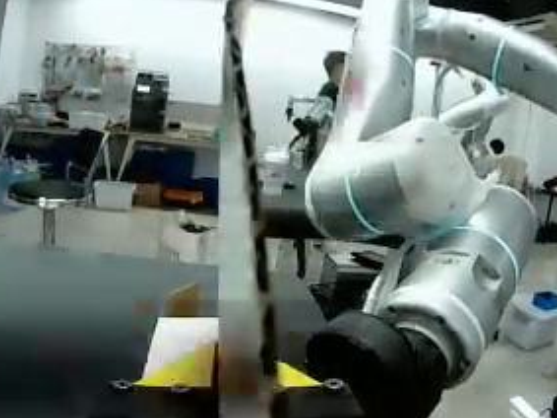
- Distance of the spot at pixel (268, 121) from the lens in m? A rough figure will do. Number only.
= 4.7
- Please tell me whether the spot at pixel (394, 95) or the spot at pixel (38, 383) is farther from the camera.
= spot at pixel (394, 95)
- Depth reading at the spot at pixel (402, 91) in m? A rough figure will do. Number only.
= 0.4
- How far into the scene is the spot at pixel (2, 60), counting from the camera in m? A rough figure will do. Number only.
= 3.7
- Range to the spot at pixel (189, 133) in m? A rough figure will do. Number only.
= 4.4
- What's the range from the camera to the spot at pixel (268, 64) in m? A rough figure will do. Number only.
= 4.6
